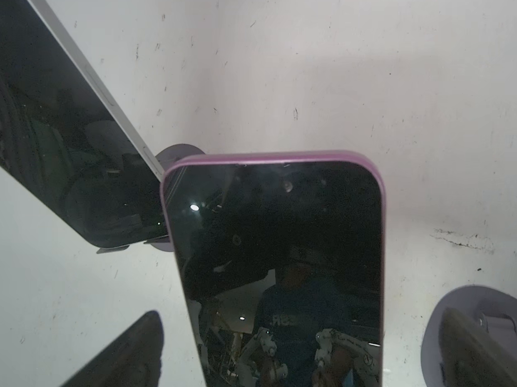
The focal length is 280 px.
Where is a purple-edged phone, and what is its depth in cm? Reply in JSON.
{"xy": [274, 221], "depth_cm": 8.5}
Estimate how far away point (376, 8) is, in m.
0.25
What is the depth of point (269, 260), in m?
0.09
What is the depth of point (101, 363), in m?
0.07
